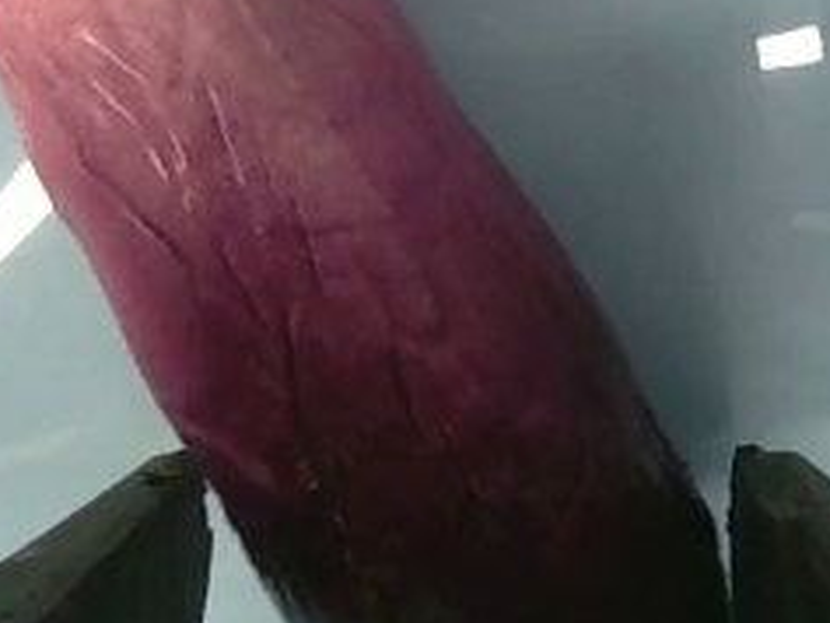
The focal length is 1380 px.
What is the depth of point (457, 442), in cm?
11.3
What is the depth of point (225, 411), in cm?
11.4
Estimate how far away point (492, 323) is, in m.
0.11
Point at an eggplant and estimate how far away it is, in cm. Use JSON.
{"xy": [390, 369], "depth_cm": 11.1}
